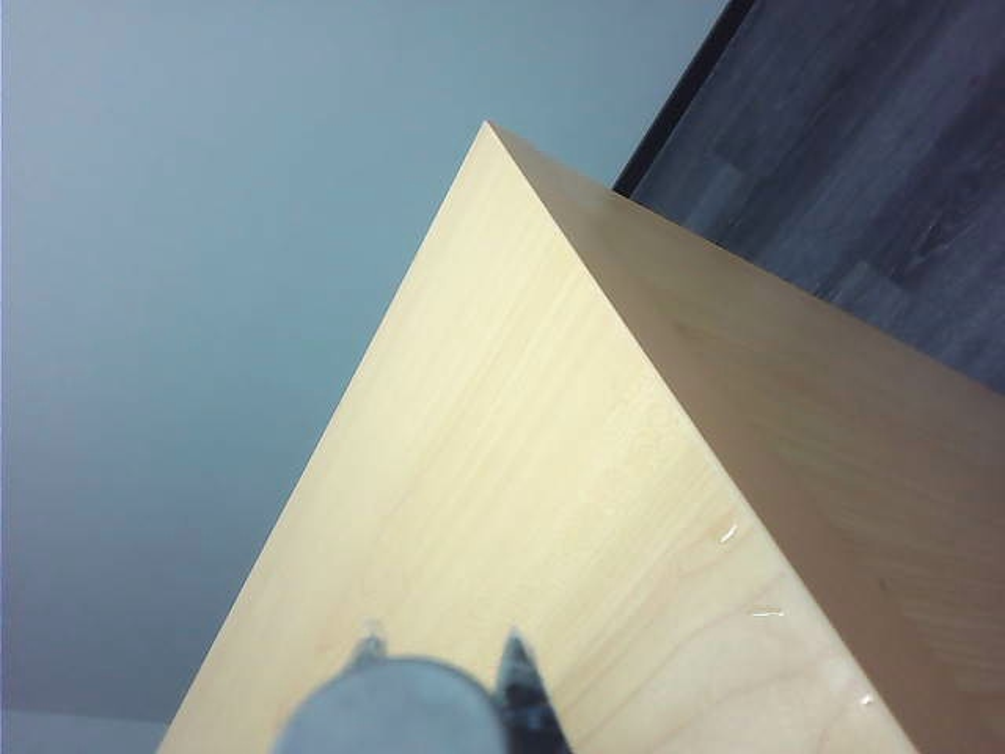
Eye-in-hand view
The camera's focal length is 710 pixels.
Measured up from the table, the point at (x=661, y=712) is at 0.0 centimetres.
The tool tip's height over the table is 9.5 centimetres.
